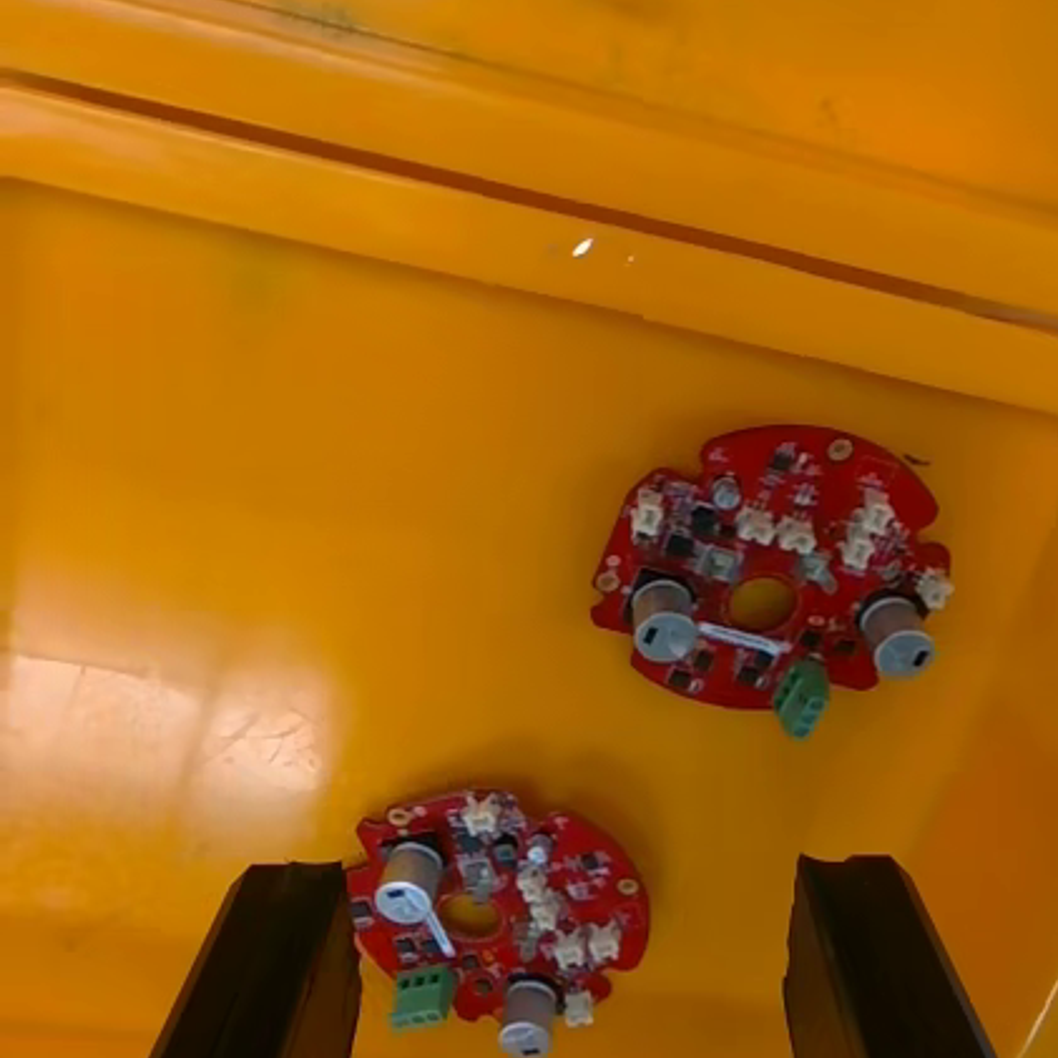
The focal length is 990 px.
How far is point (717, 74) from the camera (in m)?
0.23
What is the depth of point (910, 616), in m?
0.26
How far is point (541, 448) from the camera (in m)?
0.26
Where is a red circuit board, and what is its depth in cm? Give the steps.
Position in the image: (702, 526)
Opposite edges: (599, 567), (948, 567)
Span in the image = 948 - 599 = 349 px
Actual span ≈ 9.4 cm
Depth = focal length × actual span / span in the image = 990 × 9.4 / 349 = 26.7 cm
